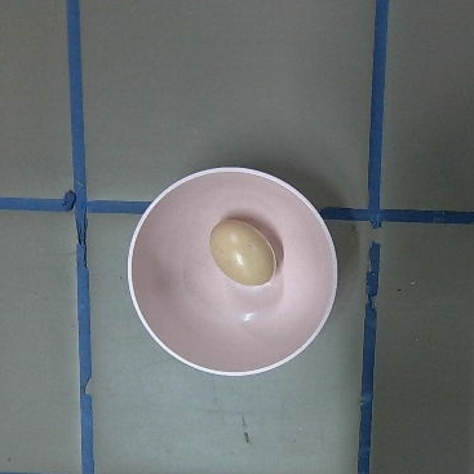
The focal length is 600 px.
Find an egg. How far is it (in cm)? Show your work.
Position in the image: (240, 248)
Opposite edges: (215, 226), (269, 279)
Span in the image = sqrt((269 - 215)^2 + (279 - 226)^2) = 76 px
Actual span ≈ 5.8 cm
Depth = focal length * actual span / span in the image = 600 * 5.8 / 76 = 45.8 cm
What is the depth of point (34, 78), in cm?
47.1
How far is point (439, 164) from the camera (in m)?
0.480
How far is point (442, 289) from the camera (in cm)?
49.7
